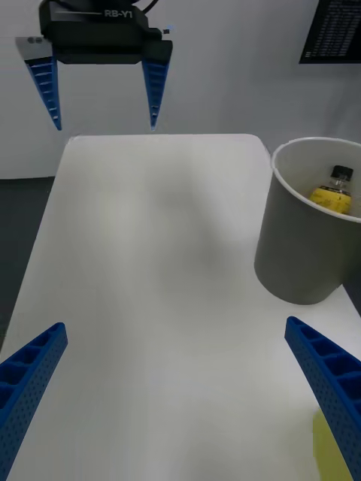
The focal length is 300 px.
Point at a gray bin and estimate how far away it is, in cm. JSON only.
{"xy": [297, 249], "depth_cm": 43.5}
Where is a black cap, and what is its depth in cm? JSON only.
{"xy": [338, 170], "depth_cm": 49.6}
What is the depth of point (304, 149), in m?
0.49
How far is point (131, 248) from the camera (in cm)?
60.5
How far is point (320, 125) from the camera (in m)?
1.90
